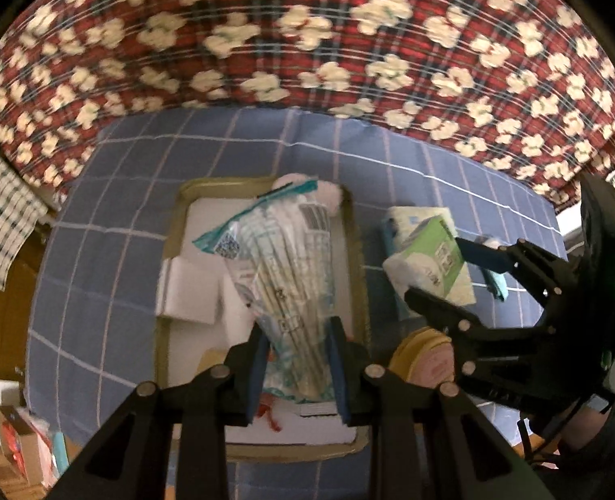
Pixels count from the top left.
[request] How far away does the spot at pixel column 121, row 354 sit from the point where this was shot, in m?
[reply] 0.209 m
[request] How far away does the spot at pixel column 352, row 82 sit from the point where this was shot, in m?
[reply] 0.330 m
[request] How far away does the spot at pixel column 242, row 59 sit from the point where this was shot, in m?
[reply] 0.285 m
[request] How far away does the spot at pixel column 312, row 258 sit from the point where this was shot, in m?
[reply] 0.104 m
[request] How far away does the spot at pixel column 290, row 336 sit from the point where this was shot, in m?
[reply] 0.092 m
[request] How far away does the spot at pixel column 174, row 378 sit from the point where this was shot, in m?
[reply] 0.206 m
